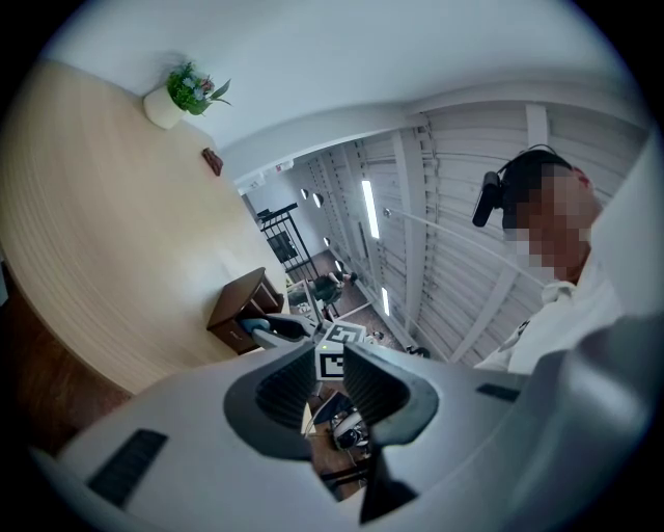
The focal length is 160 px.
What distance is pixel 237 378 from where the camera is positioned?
56 millimetres

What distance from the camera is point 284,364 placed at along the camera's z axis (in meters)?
0.074

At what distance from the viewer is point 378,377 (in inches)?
2.76

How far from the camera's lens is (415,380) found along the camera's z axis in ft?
0.181

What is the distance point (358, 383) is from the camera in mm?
89

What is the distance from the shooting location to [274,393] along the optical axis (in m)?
0.064

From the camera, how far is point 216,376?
0.054m

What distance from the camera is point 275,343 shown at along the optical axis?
0.784ft

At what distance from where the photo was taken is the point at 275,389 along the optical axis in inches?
2.54
